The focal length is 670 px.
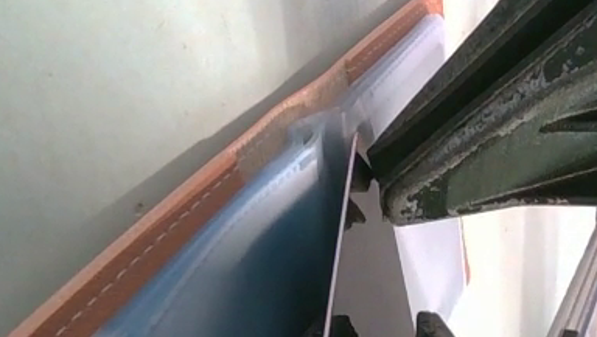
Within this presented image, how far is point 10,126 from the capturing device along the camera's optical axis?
86mm

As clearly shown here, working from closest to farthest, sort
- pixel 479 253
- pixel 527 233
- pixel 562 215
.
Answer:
1. pixel 479 253
2. pixel 527 233
3. pixel 562 215

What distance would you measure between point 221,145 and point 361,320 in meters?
0.047

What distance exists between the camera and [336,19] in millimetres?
152

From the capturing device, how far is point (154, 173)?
0.107m

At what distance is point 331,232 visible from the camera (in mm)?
135

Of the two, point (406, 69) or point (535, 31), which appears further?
point (406, 69)

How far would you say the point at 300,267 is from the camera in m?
0.126

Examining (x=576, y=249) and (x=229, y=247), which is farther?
(x=576, y=249)

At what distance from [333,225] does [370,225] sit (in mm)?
12

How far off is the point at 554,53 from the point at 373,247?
0.186 feet

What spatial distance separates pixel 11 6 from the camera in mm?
87

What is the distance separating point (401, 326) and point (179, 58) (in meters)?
0.084

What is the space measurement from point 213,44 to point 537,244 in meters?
0.293

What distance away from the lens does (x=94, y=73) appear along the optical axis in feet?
0.318

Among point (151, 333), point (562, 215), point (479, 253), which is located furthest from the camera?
point (562, 215)

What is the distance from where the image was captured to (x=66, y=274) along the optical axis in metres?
0.094

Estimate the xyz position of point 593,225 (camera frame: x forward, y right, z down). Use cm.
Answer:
(55.5, 25.7, 4.9)

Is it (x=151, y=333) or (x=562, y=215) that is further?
(x=562, y=215)

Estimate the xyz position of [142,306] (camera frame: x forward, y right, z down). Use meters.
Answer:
(0.091, -0.021, 0.019)

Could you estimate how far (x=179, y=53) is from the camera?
0.363ft

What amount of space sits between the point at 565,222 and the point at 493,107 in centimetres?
34.7

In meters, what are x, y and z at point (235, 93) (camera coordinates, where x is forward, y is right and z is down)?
(0.123, -0.011, -0.013)
